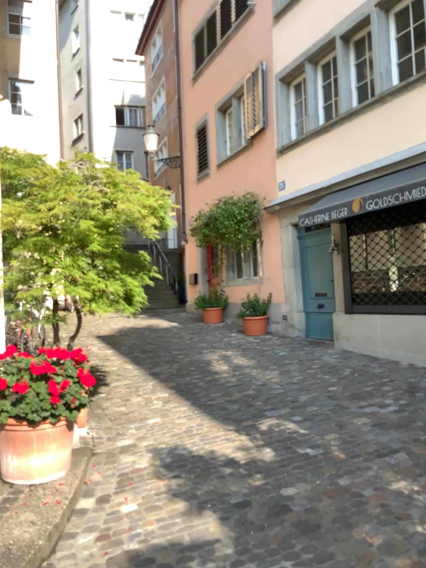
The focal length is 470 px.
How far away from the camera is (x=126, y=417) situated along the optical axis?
447 cm

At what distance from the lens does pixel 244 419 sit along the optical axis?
14.1 ft

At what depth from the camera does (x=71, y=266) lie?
3553 mm

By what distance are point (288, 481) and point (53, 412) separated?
5.08 feet

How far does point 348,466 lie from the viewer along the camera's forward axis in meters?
3.18

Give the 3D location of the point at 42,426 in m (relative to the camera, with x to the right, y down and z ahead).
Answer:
(-1.07, 0.90, 2.94)

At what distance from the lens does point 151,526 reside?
2.58 m

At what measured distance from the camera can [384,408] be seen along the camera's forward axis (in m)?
4.34

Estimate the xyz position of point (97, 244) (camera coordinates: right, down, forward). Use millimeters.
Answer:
(-885, -292, 3582)

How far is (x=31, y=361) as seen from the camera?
2.95 meters

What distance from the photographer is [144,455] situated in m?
3.56

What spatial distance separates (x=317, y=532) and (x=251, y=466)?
90 cm

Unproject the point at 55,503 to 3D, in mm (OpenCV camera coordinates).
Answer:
(-911, 1273, 2705)

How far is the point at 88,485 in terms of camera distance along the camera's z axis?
308 centimetres

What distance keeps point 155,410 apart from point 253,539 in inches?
94.7

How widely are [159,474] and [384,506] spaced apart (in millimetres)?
1442
